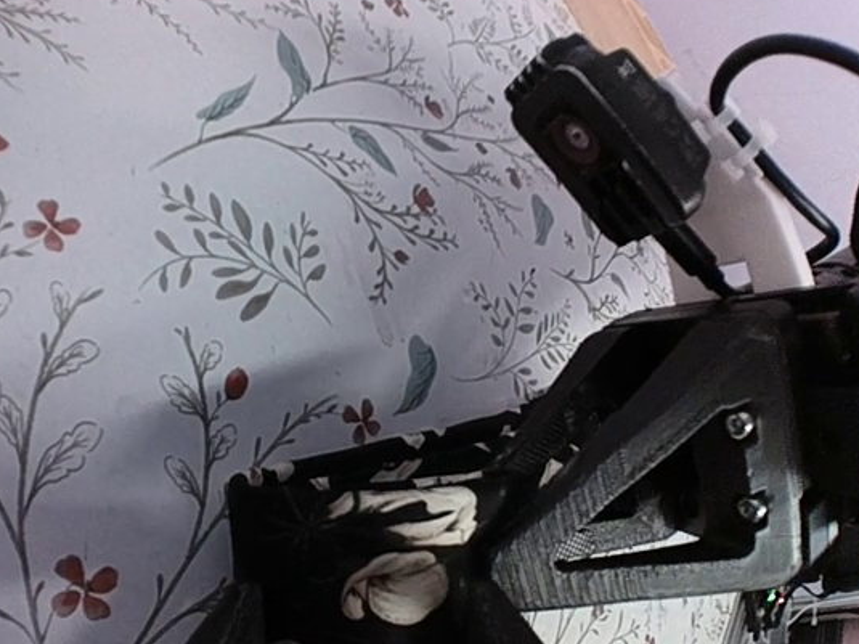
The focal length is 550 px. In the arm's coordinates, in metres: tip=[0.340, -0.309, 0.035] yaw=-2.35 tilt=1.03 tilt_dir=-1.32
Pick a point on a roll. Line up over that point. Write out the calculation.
Roll: pixel (370, 569)
Where the gripper would land: (366, 605)
Gap right in the picture ≈ -0.005 m
Gap up in the picture ≈ 0.008 m
Picture right, in the arm's axes = (cos(yaw), sin(yaw)) = (cos(-2.35), sin(-2.35)) = (-0.703, -0.711)
Picture up, in the arm's axes = (-sin(yaw), cos(yaw)) = (0.711, -0.703)
Move = gap right × picture right + gap up × picture up = -0.005 × (-0.703, -0.711) + 0.008 × (0.711, -0.703) = (0.009, -0.002) m
Target = tip + move = (0.340, -0.309) + (0.009, -0.002) = (0.349, -0.311) m
Distance to move = √(0.009² + (-0.002)²) = 0.009 m
Lined up to begin with (within 0.02 m)? 0.009 < 0.02, so yes
